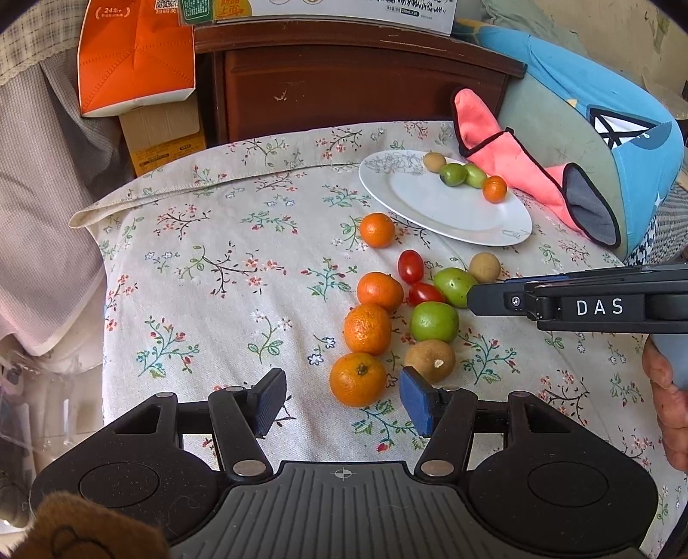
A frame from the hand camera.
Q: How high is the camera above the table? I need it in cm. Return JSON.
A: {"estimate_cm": 17.8}
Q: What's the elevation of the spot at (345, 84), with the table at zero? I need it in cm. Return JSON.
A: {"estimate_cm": 8.8}
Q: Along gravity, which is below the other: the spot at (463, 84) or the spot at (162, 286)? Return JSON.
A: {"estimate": "spot at (162, 286)"}
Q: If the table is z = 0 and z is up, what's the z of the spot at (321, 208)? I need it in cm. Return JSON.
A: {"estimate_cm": 0.0}
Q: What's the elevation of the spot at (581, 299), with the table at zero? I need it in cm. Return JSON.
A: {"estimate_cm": 10.4}
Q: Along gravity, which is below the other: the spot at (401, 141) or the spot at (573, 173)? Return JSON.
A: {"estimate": "spot at (401, 141)"}
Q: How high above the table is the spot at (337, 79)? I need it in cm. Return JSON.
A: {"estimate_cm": 9.6}
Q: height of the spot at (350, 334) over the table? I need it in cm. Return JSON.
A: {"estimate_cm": 2.2}
